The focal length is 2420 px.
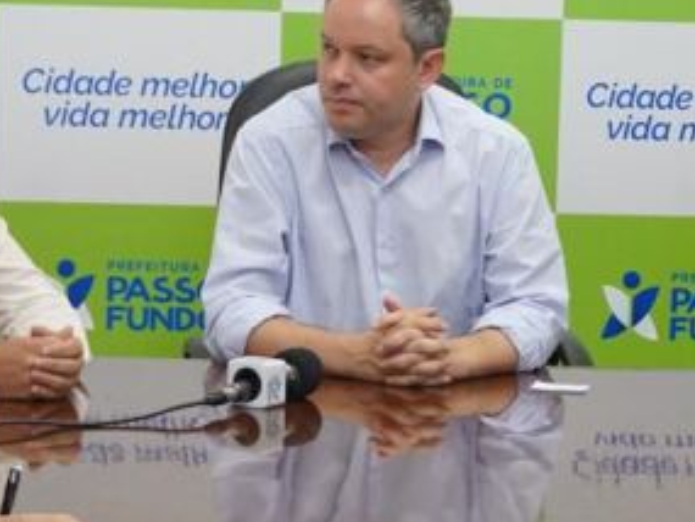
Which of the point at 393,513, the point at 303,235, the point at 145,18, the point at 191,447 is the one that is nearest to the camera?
the point at 393,513

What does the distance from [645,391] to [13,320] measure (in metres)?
1.14

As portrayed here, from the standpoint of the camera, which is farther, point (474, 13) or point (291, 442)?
point (474, 13)

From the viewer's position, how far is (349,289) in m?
4.35

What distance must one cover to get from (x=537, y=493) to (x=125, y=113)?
2630 millimetres

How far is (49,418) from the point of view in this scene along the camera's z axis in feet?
11.1

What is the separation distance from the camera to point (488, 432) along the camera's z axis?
330 cm

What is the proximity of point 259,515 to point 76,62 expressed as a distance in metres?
2.78

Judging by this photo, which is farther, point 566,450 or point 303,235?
point 303,235

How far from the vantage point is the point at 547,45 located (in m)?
5.29

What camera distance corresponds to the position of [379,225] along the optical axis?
14.3ft

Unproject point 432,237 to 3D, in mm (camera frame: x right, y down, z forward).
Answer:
(153, -42, 4344)

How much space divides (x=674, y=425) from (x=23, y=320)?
130 centimetres

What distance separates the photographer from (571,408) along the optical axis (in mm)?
3633

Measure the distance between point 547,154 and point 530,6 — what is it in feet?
1.07

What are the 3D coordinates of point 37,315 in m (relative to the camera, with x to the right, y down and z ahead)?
(-0.54, 0.10, 4.26)

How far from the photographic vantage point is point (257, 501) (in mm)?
2693

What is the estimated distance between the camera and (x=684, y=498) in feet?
9.19

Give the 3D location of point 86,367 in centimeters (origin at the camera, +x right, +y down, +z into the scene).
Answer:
(-44, 18, 410)

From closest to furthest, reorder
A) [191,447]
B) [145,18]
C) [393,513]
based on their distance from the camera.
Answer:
[393,513] → [191,447] → [145,18]

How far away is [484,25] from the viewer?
529cm

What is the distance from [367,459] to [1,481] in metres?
0.46

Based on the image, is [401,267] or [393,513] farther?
[401,267]
